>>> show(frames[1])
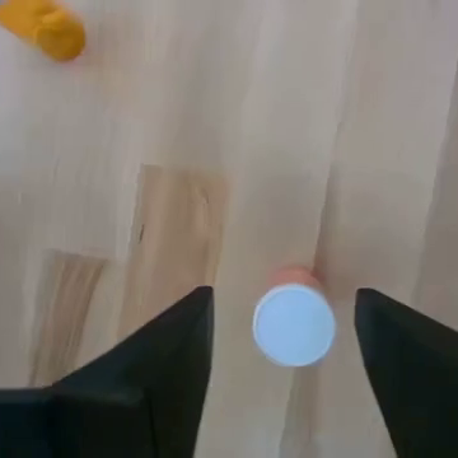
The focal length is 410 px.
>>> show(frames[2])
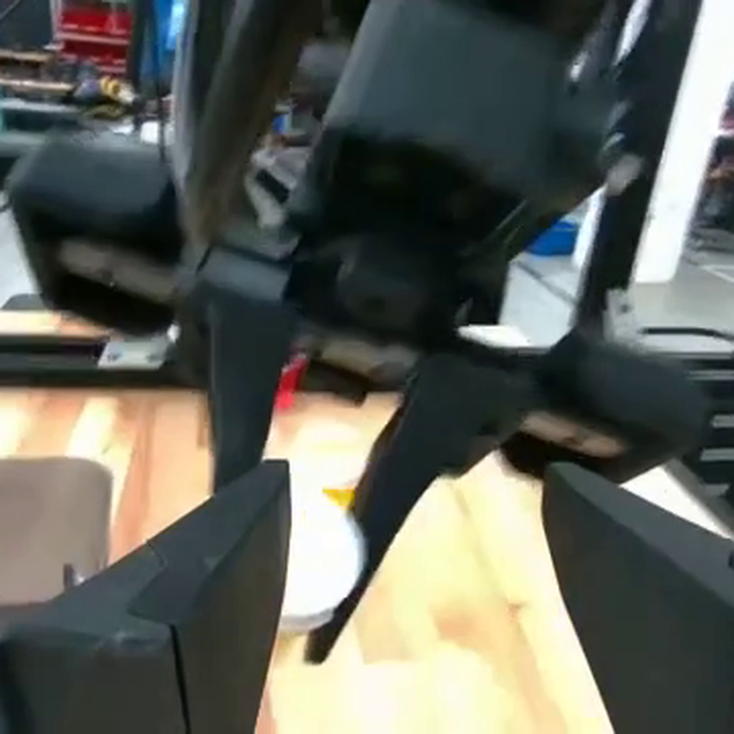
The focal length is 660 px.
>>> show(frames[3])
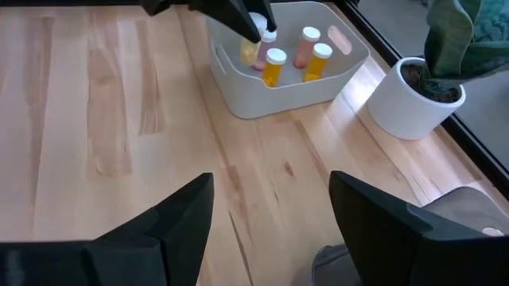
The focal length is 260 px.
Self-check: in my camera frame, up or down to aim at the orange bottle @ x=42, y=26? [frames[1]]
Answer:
Up.
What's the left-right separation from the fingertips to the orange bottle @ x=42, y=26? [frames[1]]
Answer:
Left by 9.7 cm.
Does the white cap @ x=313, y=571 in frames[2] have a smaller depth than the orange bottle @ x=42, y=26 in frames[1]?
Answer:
Yes.
